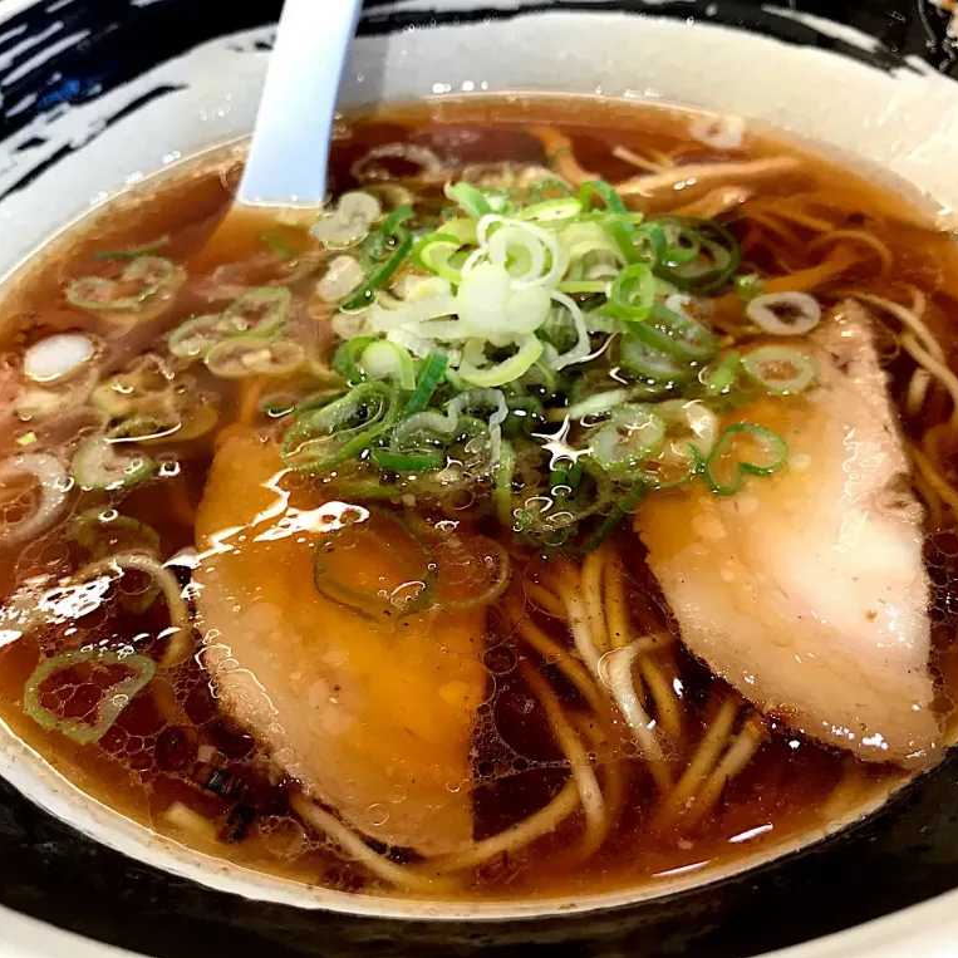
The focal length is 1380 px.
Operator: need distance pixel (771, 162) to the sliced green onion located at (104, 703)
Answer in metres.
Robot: It's about 0.16 m.
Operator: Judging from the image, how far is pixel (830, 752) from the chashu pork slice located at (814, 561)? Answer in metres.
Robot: My estimate is 0.03 m.
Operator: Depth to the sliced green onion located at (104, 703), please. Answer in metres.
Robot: Maybe 0.18 m.
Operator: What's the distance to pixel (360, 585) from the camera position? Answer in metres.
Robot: I'd say 0.19 m.
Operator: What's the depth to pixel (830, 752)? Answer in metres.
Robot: Depth: 0.18 m.
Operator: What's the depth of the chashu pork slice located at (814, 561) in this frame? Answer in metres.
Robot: I'd say 0.19 m.
